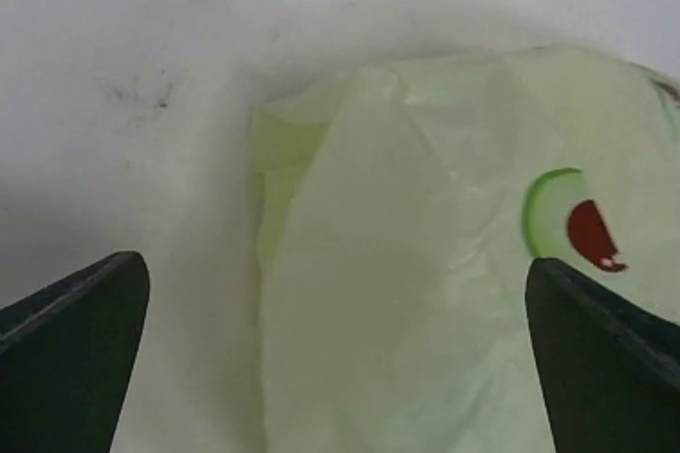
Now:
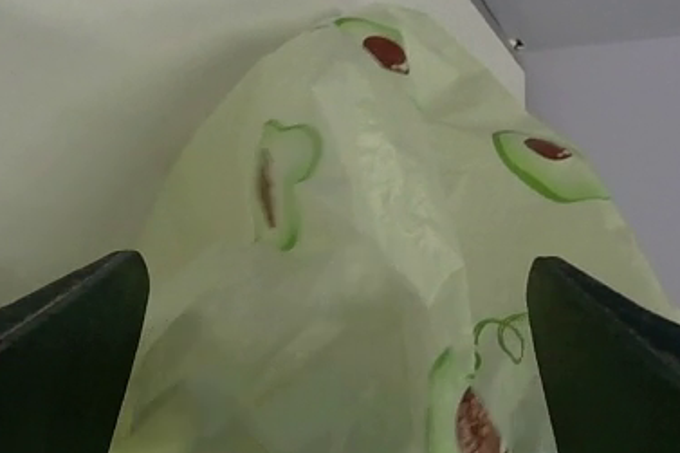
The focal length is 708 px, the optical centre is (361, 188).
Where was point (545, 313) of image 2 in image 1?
on the gripper
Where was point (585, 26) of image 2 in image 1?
out of view
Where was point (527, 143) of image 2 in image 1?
out of view
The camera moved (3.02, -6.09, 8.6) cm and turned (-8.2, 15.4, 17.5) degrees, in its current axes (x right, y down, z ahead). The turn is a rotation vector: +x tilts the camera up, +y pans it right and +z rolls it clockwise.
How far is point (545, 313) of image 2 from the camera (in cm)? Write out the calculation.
Same point in image 1: it moves with the camera, so can't triangulate
Estimated depth: about 13.4 cm
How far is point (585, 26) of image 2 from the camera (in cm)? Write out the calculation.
Same point in image 1: out of view, so can't triangulate
Estimated depth: about 79.6 cm
